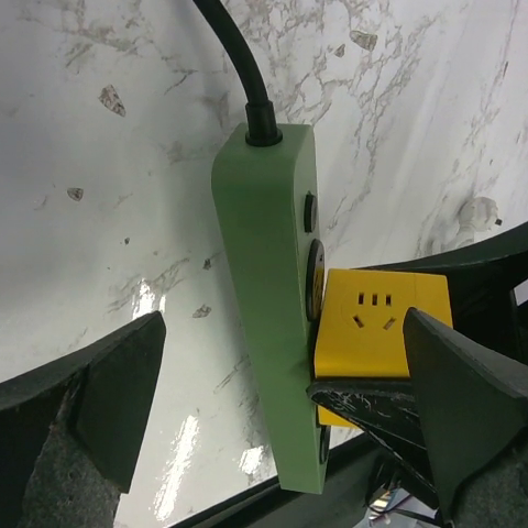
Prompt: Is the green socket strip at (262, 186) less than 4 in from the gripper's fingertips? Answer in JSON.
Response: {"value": true}

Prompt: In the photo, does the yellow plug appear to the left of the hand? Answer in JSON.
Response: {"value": false}

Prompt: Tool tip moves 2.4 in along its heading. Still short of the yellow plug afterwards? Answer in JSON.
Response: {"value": false}

